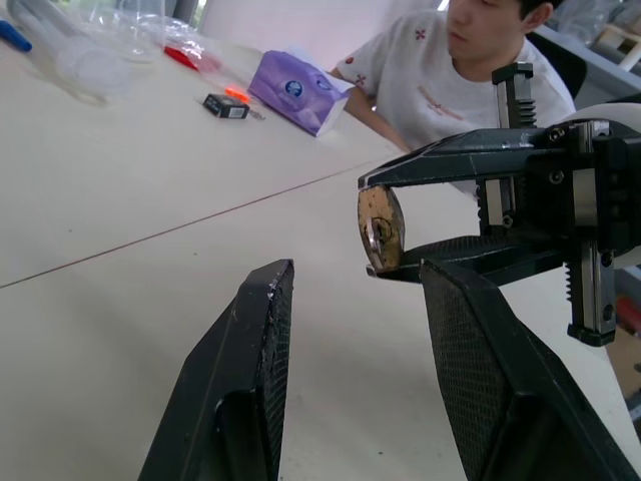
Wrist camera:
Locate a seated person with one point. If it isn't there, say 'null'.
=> (451, 60)
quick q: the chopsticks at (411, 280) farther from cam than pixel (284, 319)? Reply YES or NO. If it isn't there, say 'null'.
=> null
